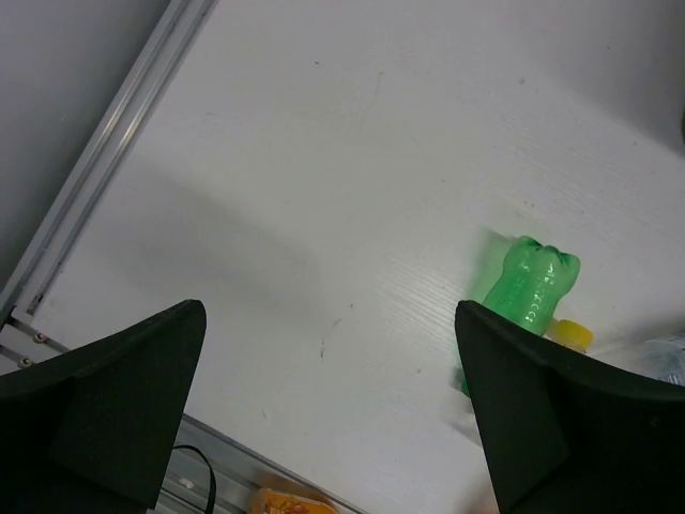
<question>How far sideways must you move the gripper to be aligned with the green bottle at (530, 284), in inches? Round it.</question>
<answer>right 7</answer>
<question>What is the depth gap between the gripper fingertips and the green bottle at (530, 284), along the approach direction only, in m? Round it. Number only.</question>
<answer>0.13</answer>
